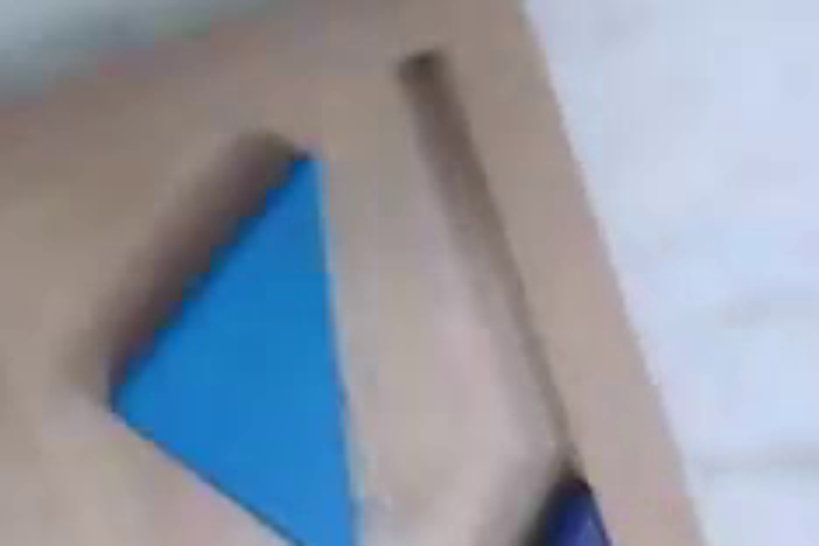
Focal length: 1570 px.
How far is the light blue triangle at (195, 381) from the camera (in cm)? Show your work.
True span: about 2.4 cm
Edges: (108, 391), (341, 365)
Apparent span = sqrt((341 - 108)^2 + (391 - 365)^2) = 234 px
Distance = focal length * true span / apparent span = 1570 * 2.4 / 234 = 16.1 cm
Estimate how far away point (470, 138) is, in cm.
16.0
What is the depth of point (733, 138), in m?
0.171
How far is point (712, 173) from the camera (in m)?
0.172
